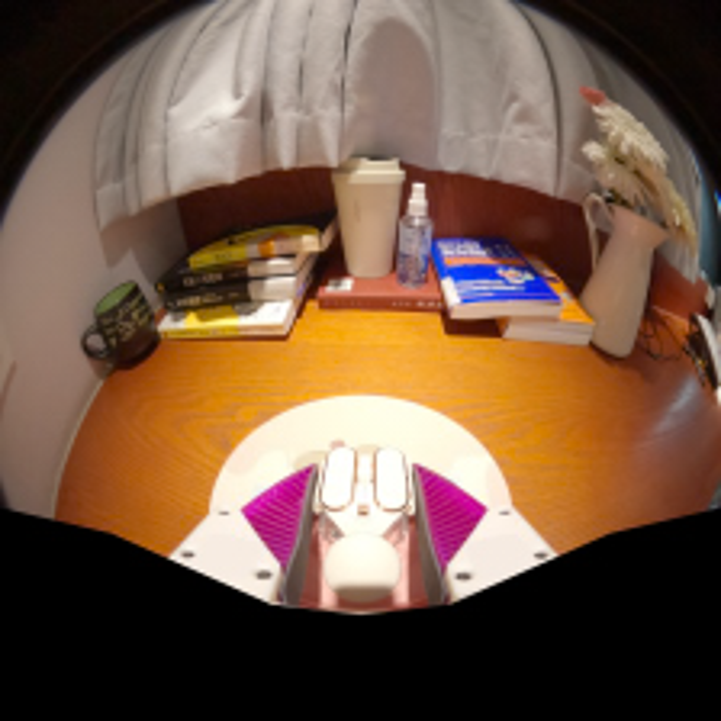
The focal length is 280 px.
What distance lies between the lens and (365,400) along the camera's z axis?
0.837 feet

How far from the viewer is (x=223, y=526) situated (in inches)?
3.28

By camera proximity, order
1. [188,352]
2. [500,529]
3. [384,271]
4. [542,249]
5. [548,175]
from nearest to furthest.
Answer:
[500,529] → [548,175] → [188,352] → [384,271] → [542,249]

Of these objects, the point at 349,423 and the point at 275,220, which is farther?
the point at 275,220

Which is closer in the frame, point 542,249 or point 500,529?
point 500,529

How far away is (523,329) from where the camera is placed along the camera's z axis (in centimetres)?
30.3

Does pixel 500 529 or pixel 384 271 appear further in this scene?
pixel 384 271

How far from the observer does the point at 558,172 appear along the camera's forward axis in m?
0.23

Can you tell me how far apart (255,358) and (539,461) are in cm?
30.8

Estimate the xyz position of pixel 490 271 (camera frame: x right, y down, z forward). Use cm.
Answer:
(17.2, -11.6, 33.3)

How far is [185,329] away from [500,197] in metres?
0.53

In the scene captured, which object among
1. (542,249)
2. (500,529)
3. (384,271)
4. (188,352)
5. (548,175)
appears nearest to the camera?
(500,529)

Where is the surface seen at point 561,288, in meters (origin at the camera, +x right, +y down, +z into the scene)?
(0.311, -0.111, 0.344)

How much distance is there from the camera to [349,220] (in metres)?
0.32

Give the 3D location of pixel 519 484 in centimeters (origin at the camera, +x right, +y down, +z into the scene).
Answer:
(12.9, 10.2, 18.6)

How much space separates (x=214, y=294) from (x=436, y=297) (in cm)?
29.0

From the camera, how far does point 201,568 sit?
56 millimetres

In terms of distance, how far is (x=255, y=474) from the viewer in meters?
0.20

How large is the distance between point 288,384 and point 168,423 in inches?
5.49

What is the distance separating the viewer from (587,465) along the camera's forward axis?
184 mm

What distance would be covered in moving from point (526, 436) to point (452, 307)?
0.518ft

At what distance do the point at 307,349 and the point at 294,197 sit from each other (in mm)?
282

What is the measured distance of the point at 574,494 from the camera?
16.7 centimetres
